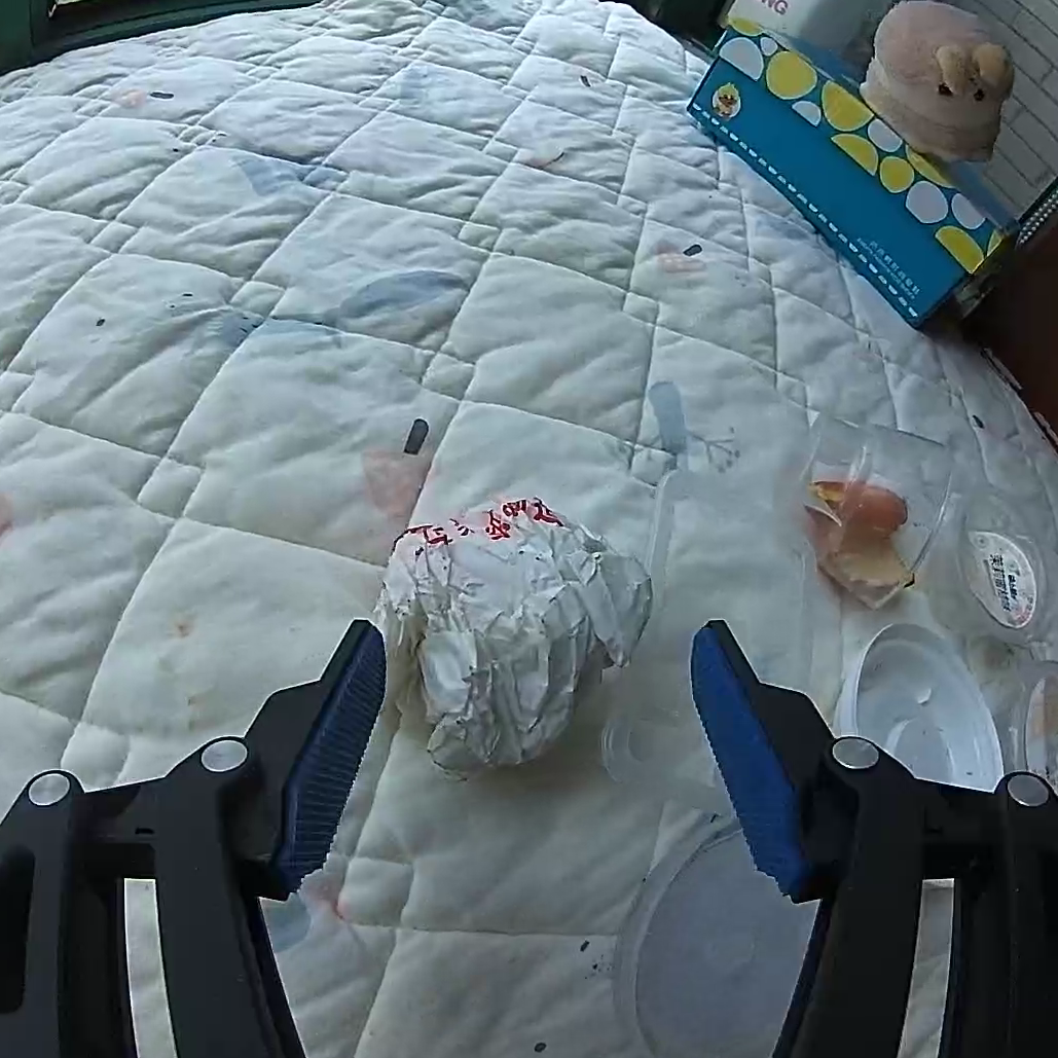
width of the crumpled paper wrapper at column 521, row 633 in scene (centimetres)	5.2
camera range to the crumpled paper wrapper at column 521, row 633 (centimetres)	11.8
